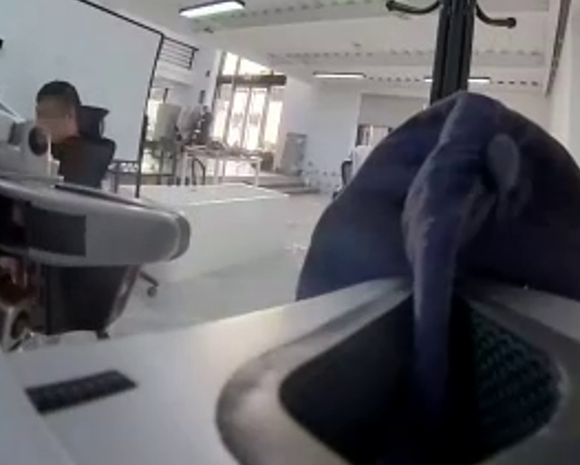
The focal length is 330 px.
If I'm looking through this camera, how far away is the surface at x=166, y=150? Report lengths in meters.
4.792 m
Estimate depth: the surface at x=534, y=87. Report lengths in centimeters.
338.7 cm
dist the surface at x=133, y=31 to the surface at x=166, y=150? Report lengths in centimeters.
281.4 cm
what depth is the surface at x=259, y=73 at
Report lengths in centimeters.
442.4 cm
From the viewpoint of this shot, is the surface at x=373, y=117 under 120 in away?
no
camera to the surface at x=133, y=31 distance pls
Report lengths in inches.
80.7 in
